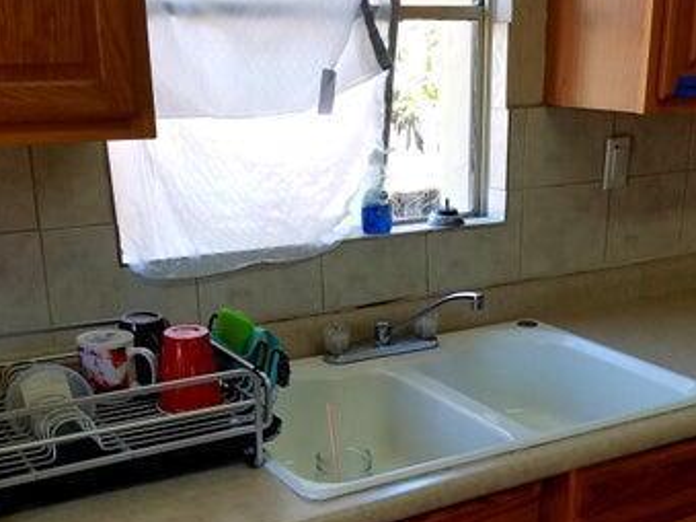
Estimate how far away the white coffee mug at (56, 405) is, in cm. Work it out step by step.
Endpoints: (5, 405), (96, 405)
Real span ≈ 12.1 cm
Span in the image = 96 − 5 = 91 px
Focal length ≈ 990 px
Depth = focal length × real span ÷ span in the image = 990 × 12.1 ÷ 91 = 131.6 cm
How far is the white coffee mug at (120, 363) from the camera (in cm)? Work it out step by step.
Endpoints: (78, 359), (156, 359)
Real span ≈ 10.7 cm
Span in the image = 156 − 78 = 78 px
Depth = focal length × real span ÷ span in the image = 990 × 10.7 ÷ 78 = 135.8 cm
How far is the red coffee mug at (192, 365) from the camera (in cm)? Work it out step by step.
Endpoints: (190, 325), (190, 411)
Real span ≈ 12.1 cm
Span in the image = 411 − 325 = 86 px
Depth = focal length × real span ÷ span in the image = 990 × 12.1 ÷ 86 = 139.3 cm
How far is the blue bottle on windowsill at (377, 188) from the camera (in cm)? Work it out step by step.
Endpoints: (377, 147), (376, 236)
Real span ≈ 16.9 cm
Span in the image = √((377 − 376)² + (236 − 147)²) = 89 px
Depth = focal length × real span ÷ span in the image = 990 × 16.9 ÷ 89 = 188.0 cm
